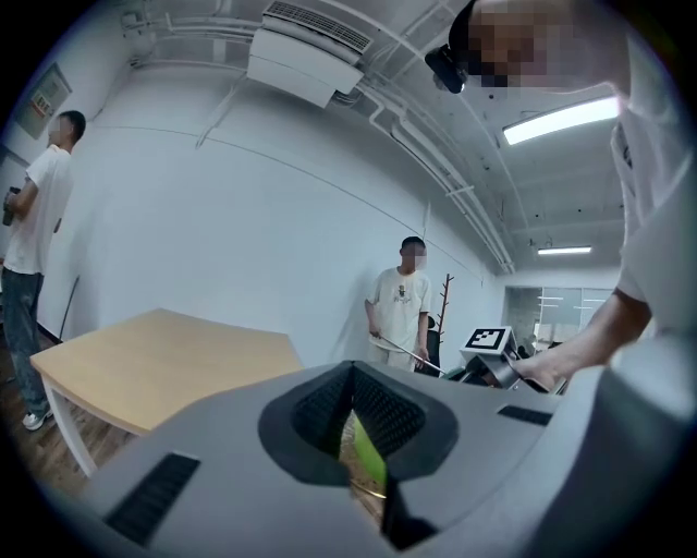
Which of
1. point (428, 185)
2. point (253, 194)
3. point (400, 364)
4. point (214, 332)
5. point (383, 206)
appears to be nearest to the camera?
point (214, 332)

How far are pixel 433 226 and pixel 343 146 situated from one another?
1526 mm

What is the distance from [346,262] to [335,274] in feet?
0.49

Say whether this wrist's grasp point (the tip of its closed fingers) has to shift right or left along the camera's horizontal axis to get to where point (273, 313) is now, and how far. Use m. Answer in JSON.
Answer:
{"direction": "left", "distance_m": 0.580}

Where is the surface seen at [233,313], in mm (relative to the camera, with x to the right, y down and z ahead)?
(-832, 244, 1034)

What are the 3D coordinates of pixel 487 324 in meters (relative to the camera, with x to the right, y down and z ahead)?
(3.468, 1.123, 3.342)

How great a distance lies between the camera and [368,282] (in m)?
1.57

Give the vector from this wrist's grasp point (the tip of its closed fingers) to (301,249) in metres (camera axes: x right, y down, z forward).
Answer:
(-0.388, -0.296, 1.153)

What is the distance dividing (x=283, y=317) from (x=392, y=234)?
1.34 metres

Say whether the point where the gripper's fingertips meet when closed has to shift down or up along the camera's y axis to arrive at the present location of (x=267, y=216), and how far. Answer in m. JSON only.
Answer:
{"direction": "up", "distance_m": 0.534}

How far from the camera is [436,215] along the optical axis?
2.10 metres

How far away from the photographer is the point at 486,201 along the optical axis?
1.97 meters

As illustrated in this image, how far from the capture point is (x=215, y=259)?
0.97 meters

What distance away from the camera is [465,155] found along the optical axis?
4.824 feet

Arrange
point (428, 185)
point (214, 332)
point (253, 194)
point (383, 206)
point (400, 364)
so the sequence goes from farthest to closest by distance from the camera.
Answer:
point (428, 185)
point (383, 206)
point (400, 364)
point (253, 194)
point (214, 332)

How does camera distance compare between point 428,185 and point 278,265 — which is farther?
point 428,185

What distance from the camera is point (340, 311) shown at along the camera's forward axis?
4.721ft

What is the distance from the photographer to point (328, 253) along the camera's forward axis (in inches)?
54.06

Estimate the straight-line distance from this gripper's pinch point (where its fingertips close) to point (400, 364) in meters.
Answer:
1.48

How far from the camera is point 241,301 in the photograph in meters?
1.06

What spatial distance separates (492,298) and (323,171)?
472.9 centimetres

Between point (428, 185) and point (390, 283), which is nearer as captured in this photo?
point (390, 283)

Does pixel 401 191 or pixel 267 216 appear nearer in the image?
pixel 267 216

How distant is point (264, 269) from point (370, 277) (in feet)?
3.12

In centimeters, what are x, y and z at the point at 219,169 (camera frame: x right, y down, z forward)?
(-98.8, -84.1, 92.1)

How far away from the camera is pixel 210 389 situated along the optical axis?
1.245 feet

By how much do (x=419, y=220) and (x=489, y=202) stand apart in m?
1.42
